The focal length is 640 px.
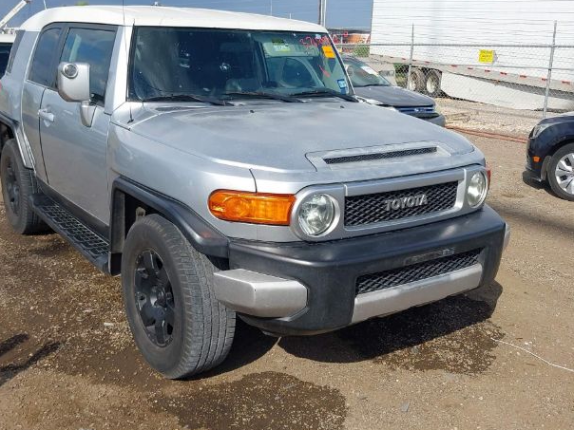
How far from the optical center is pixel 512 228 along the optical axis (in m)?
6.43

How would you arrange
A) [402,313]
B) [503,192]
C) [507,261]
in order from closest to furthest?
1. [402,313]
2. [507,261]
3. [503,192]

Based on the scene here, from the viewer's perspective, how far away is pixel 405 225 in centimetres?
324

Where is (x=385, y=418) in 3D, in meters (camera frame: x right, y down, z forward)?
(0.49, 1.02, 3.28)

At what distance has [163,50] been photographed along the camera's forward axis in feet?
12.8

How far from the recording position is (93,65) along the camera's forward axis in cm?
416

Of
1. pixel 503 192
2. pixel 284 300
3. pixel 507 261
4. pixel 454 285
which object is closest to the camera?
pixel 284 300

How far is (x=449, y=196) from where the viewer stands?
11.3 feet

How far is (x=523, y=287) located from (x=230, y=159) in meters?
2.98

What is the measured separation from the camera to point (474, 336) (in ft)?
13.6

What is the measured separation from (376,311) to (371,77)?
29.1ft

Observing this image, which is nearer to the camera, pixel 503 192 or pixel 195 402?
pixel 195 402

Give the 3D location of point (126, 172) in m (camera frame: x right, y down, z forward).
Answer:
(-0.89, -0.24, 3.53)

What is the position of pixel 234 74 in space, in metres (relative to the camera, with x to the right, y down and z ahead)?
(-0.34, -0.92, 4.15)

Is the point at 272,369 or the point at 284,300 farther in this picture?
the point at 272,369

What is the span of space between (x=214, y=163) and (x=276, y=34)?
1.80 metres

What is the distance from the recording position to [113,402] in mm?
3302

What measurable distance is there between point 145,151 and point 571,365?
8.99ft

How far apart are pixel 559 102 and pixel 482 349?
15.8 meters

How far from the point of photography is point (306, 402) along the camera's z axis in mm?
3377

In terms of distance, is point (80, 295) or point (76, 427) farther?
point (80, 295)

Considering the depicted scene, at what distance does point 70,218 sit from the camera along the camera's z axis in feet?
15.7

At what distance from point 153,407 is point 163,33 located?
7.23 ft
